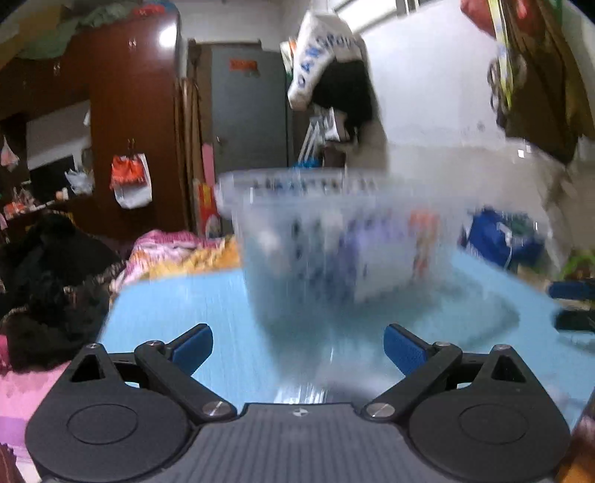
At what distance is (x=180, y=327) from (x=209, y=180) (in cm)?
247.2

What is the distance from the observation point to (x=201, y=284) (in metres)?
0.340

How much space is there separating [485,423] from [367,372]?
0.170 meters

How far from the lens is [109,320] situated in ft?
0.830

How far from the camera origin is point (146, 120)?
5.846 feet

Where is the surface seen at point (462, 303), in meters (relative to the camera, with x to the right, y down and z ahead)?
(0.201, 0.048, 0.296)

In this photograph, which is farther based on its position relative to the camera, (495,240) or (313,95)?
(313,95)

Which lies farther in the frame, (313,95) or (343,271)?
(313,95)

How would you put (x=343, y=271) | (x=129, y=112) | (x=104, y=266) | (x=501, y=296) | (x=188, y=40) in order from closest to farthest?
1. (x=343, y=271)
2. (x=501, y=296)
3. (x=104, y=266)
4. (x=129, y=112)
5. (x=188, y=40)

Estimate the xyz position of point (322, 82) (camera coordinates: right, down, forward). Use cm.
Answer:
(11.3, -85.2, 109.6)

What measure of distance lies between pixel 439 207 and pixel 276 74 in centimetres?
272.8

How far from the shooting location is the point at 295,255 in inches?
8.94

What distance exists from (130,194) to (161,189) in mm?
268

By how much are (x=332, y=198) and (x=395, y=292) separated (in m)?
0.149

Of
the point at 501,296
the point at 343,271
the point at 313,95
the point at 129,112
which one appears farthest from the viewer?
the point at 129,112

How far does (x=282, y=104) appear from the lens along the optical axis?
241.6cm

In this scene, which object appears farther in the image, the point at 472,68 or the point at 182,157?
the point at 182,157

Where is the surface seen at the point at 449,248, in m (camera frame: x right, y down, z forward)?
(0.184, -0.019, 0.301)

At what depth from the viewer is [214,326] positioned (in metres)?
0.261

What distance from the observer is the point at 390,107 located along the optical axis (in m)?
1.151

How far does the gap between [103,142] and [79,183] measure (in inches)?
17.64

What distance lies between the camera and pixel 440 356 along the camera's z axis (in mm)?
88

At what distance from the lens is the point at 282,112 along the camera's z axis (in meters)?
2.456
